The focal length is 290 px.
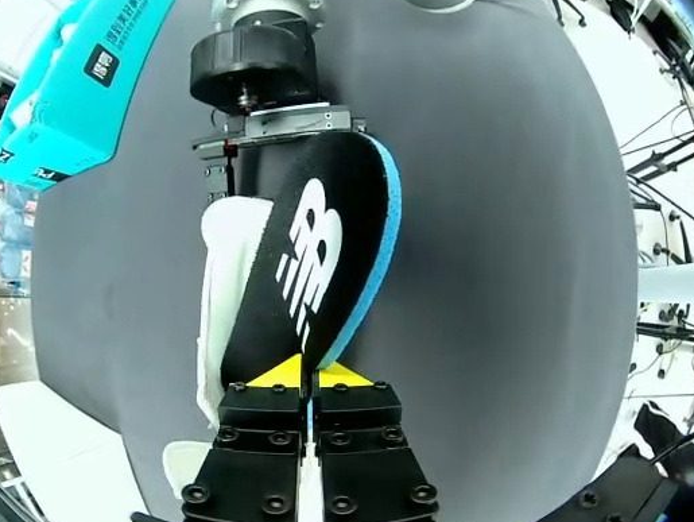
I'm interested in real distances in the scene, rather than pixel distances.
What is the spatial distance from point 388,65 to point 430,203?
6.21 inches

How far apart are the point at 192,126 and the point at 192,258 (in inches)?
6.14

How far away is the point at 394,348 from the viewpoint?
0.763 feet

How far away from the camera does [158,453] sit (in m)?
0.245

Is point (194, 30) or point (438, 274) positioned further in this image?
point (194, 30)

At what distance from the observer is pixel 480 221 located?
232 mm

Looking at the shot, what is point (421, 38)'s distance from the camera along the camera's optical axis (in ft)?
0.812

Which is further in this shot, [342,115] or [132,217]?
[132,217]

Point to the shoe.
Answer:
(224, 267)

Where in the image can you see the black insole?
[317, 240]

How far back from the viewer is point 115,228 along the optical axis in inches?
10.55

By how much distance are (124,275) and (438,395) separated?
0.361m

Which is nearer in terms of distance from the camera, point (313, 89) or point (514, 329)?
point (313, 89)

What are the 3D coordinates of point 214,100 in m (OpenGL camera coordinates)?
(-0.079, 0.099, -0.142)

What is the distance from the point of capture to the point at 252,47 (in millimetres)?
107

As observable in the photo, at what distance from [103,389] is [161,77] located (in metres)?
0.459

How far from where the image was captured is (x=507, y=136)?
0.765ft

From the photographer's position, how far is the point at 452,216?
23.5 cm

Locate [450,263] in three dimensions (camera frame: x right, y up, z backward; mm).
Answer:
(89, -3, -233)
